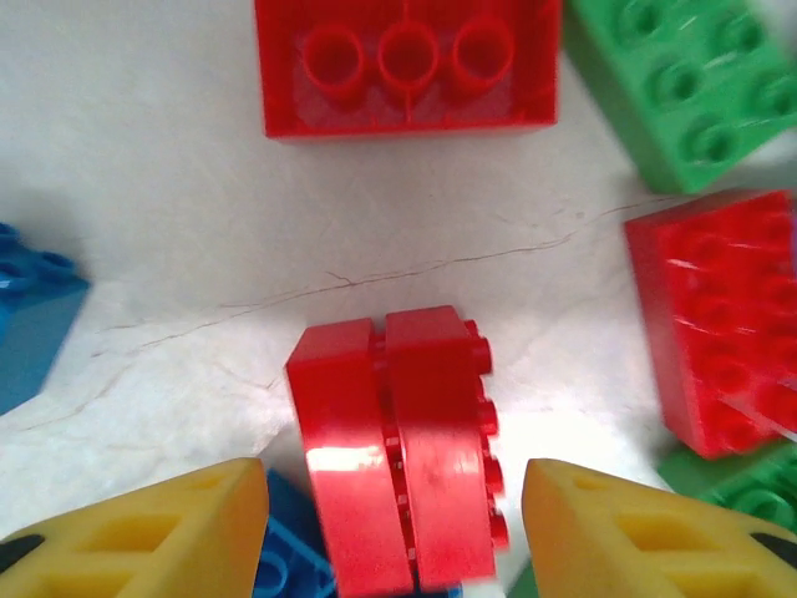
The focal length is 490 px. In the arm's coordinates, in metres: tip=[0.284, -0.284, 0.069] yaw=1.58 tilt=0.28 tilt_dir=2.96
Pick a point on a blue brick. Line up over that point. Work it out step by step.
Blue brick: pixel (42, 293)
Spot straight below the gripper: (391, 452)
Offset right in the picture ≈ -0.084 m
Offset up in the picture ≈ 0.033 m
Picture right, in the arm's axes = (cos(yaw), sin(yaw)) = (cos(1.58), sin(1.58)) = (-0.009, 1.000)
Picture up, in the arm's axes = (-sin(yaw), cos(yaw)) = (-1.000, -0.009)
Move = offset right × picture right + offset up × picture up = -0.084 × (-0.009, 1.000) + 0.033 × (-1.000, -0.009) = (-0.032, -0.084) m
New position = tip + move = (0.284, -0.284) + (-0.032, -0.084) = (0.252, -0.368) m
Length of the move = √((-0.032)² + (-0.084)²) = 0.090 m
Lined up to begin with (within 0.02 m)? 0.090 ≥ 0.02, so no
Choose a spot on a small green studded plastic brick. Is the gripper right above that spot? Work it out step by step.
Small green studded plastic brick: pixel (693, 84)
Spot straight below the gripper: (391, 452)
Offset right in the picture ≈ 0.068 m
Offset up in the picture ≈ 0.077 m
Picture right, in the arm's axes = (cos(yaw), sin(yaw)) = (cos(1.58), sin(1.58)) = (-0.009, 1.000)
Picture up, in the arm's axes = (-sin(yaw), cos(yaw)) = (-1.000, -0.009)
Move = offset right × picture right + offset up × picture up = 0.068 × (-0.009, 1.000) + 0.077 × (-1.000, -0.009) = (-0.078, 0.067) m
New position = tip + move = (0.284, -0.284) + (-0.078, 0.067) = (0.206, -0.217) m
Length of the move = √((-0.078)² + 0.067²) = 0.103 m
Lined up (within 0.02 m)? 0.103 ≥ 0.02, so no
